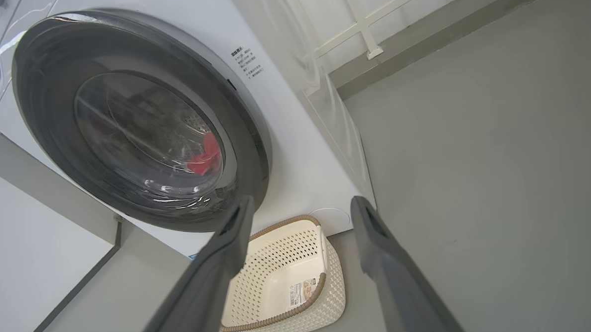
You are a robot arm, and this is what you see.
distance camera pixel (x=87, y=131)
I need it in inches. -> 19.6
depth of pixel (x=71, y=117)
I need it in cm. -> 45.9
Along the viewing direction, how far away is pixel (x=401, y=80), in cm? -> 106.4
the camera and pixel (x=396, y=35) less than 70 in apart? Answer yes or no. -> yes
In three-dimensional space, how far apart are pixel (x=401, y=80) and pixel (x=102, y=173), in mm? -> 1096
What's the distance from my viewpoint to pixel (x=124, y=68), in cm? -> 38.4
